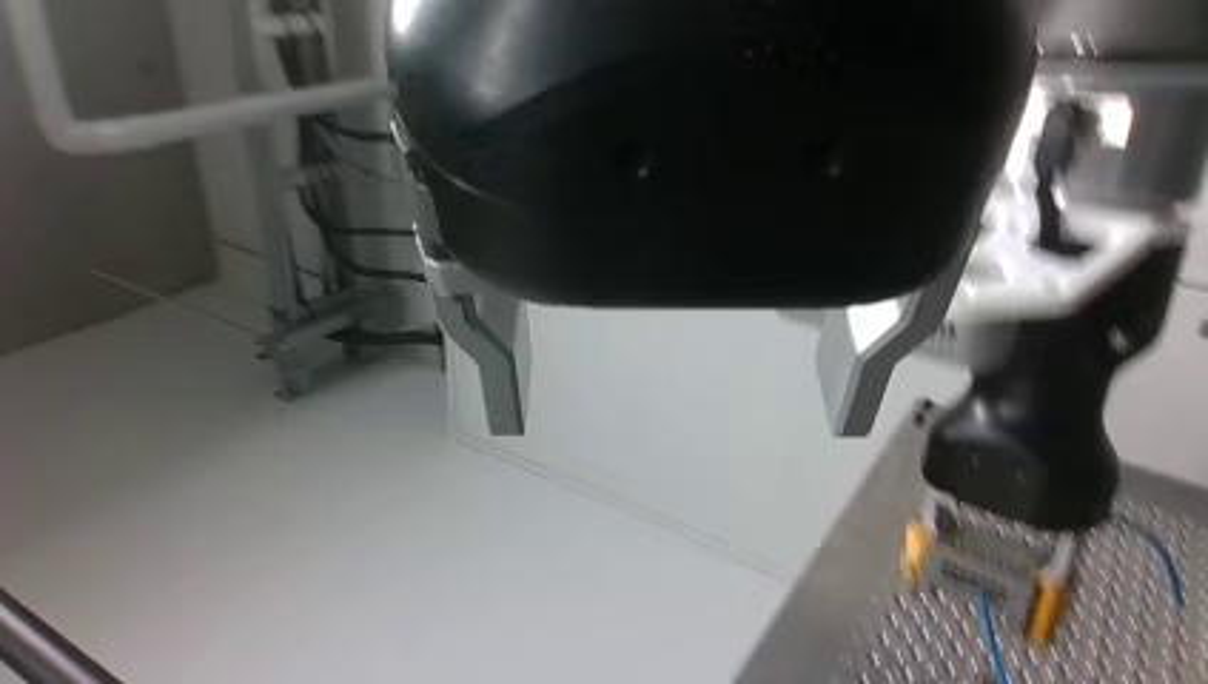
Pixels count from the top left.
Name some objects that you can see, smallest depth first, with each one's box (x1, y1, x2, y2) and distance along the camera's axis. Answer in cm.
textured metal plate: [840, 499, 1208, 684], 56.0 cm
white metal tube frame: [3, 0, 390, 154], 134.0 cm
gray metal stand: [234, 20, 390, 402], 197.5 cm

